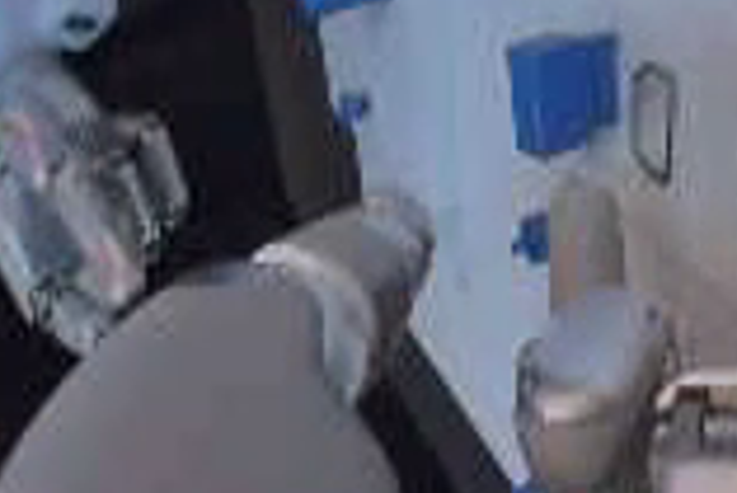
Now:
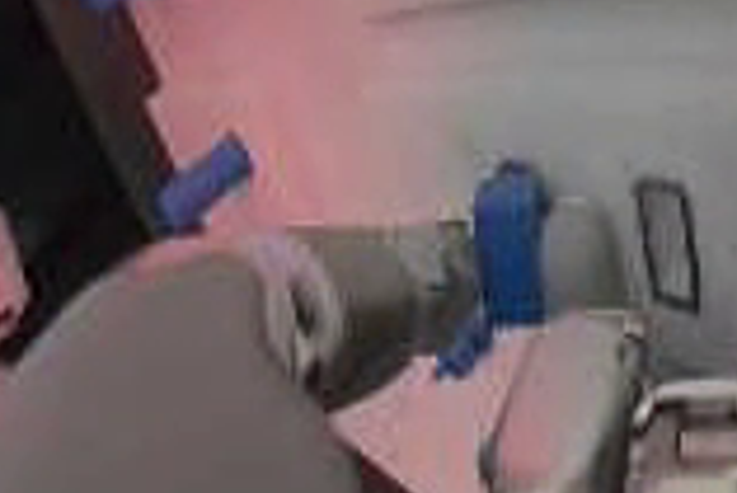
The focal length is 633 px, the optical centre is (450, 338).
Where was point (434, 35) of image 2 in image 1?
out of view
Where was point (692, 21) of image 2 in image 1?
out of view
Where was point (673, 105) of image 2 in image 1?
out of view
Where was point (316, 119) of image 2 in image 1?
out of view
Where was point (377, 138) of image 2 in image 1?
[529, 0]
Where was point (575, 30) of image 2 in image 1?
out of view
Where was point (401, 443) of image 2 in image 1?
[446, 314]
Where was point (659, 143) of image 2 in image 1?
out of view
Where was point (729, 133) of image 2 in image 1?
out of view
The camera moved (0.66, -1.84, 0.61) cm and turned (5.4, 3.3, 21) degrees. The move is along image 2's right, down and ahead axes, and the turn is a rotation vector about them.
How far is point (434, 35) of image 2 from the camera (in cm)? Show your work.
In image 1: out of view, so can't triangulate
Estimated depth ≈ 13.8 cm
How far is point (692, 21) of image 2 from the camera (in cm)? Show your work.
In image 1: out of view, so can't triangulate
Estimated depth ≈ 9.3 cm
